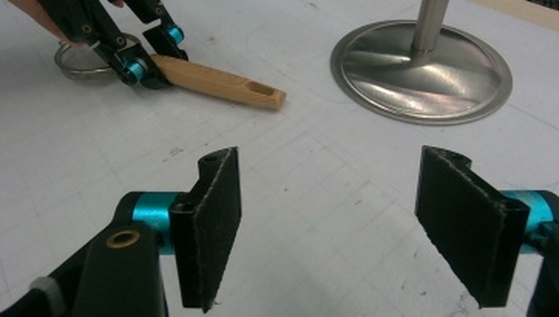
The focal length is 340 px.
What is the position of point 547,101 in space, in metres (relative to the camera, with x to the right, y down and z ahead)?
(0.203, -0.043, 0.244)

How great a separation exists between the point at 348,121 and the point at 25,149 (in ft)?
0.759

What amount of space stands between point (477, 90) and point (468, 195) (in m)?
0.207

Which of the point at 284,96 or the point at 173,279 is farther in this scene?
the point at 284,96

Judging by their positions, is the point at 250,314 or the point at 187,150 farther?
the point at 187,150

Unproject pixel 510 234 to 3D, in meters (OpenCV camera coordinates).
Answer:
(0.048, 0.016, 0.067)

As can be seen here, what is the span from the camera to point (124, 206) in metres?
0.080

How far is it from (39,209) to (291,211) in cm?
15.4

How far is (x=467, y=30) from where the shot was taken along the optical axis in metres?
0.315

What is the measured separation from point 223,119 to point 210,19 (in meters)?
0.160

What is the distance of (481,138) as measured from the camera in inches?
8.81

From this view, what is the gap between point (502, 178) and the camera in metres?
0.201

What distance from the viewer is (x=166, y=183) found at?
0.217 meters

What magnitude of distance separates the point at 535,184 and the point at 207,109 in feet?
0.746

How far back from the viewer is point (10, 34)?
0.356 metres

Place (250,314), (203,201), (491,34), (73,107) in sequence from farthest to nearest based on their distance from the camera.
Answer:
(491,34)
(73,107)
(250,314)
(203,201)

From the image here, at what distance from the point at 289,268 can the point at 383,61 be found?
0.623 ft

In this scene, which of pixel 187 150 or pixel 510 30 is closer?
pixel 187 150

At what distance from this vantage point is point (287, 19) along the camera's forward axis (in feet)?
1.135

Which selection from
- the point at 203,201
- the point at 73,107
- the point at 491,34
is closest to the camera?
the point at 203,201

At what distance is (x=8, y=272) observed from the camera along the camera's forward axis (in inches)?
7.27

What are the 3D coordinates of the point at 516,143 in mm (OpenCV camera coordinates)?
(161, -10, 219)

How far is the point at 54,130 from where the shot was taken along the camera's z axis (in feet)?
0.841
